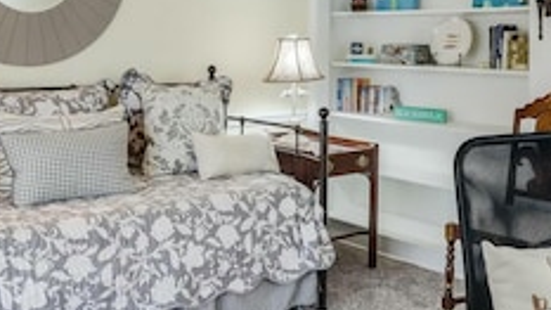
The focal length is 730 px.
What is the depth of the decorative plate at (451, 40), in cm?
419.1
